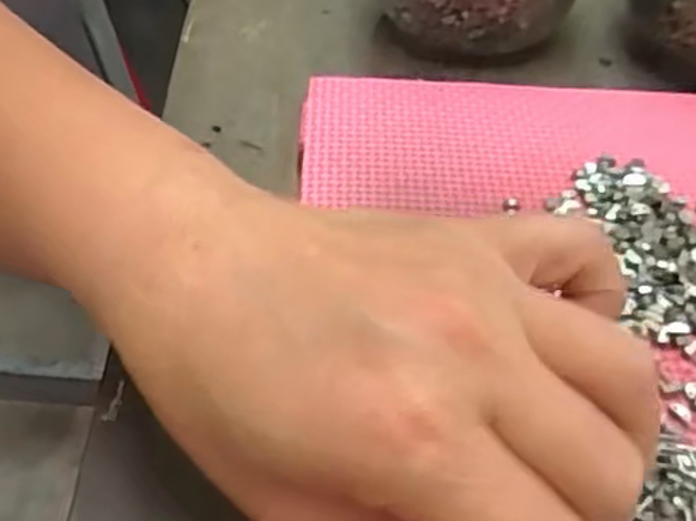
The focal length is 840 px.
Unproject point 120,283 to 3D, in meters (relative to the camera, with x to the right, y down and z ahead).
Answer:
(-0.052, 0.005, 0.190)

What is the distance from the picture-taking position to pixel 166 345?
7.19 inches

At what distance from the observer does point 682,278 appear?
292 mm

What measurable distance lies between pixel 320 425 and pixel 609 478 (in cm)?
5.9

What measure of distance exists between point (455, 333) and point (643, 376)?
4.5 cm

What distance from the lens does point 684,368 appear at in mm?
275

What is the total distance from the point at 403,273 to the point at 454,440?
0.125ft

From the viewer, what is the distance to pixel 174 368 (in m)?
0.18

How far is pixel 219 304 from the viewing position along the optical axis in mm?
179

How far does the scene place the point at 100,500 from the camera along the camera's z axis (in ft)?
0.80

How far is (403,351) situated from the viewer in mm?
167

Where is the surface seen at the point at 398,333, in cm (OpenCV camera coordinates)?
(0.9, 1.4, 16.9)

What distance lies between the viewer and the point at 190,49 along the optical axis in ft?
1.32

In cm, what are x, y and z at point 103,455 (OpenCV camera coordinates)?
(-7.6, 6.0, 25.5)

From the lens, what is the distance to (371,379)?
0.539ft

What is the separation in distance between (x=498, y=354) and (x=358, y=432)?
33mm

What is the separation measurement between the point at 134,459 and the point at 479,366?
134 millimetres
